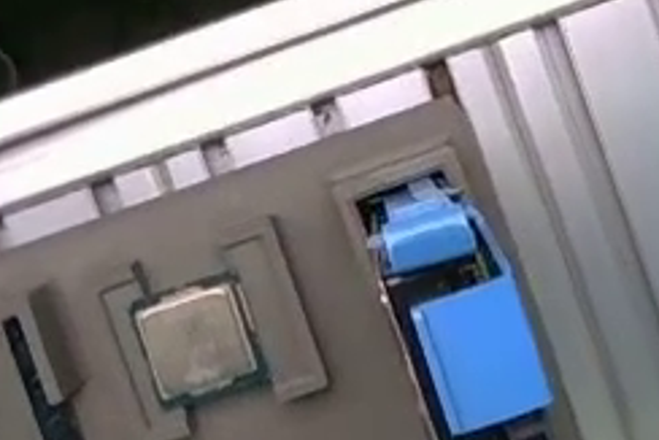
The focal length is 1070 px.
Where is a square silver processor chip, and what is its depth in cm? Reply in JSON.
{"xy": [195, 338], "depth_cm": 34.1}
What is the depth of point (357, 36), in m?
0.36
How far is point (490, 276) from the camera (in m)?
0.21
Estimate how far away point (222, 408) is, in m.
0.35
